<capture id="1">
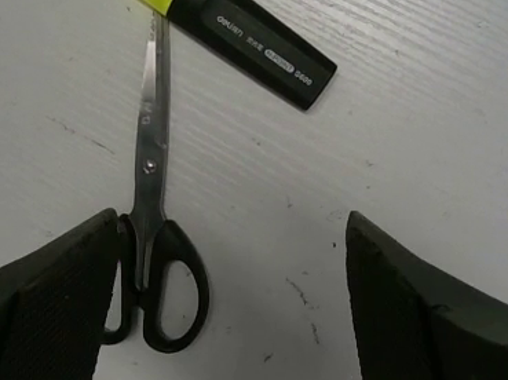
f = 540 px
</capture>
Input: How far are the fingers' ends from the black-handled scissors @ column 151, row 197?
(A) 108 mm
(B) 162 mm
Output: A
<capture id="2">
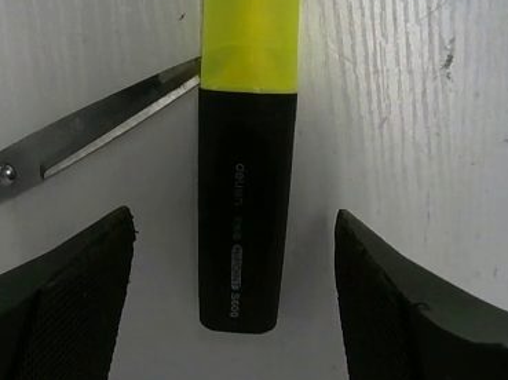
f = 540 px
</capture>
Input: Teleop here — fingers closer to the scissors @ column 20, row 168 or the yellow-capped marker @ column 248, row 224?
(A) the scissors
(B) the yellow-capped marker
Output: B
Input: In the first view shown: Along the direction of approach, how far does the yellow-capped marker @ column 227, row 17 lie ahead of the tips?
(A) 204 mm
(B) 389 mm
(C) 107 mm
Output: C
